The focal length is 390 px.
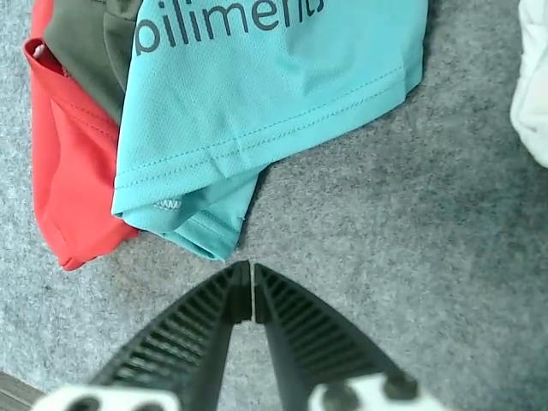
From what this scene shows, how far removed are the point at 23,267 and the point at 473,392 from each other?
30.1 centimetres

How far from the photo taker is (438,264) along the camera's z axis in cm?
19.6

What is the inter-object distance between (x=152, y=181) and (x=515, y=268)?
0.174 m

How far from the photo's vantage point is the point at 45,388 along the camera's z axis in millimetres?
277

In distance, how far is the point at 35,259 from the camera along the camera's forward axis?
28.2 centimetres

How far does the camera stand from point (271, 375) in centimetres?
22.5

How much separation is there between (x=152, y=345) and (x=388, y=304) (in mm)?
143

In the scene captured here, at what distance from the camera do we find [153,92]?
0.159 meters

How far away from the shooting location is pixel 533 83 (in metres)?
0.173

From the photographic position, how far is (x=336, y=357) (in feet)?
0.287

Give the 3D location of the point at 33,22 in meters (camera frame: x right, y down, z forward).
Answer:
(-0.152, -0.118, 0.247)

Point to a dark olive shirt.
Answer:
(86, 42)

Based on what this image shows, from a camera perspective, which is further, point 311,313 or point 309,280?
point 309,280

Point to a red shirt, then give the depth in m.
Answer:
[74,179], 0.207 m

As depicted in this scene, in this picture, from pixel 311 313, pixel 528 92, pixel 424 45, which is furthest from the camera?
pixel 424 45

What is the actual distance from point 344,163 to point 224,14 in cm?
9.5

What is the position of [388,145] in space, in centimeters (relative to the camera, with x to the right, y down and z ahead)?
(6.1, -3.2, 20.4)

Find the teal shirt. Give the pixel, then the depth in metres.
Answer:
(257, 94), 0.174 metres

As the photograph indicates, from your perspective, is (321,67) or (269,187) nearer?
(321,67)

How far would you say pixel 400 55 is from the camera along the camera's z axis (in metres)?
0.175
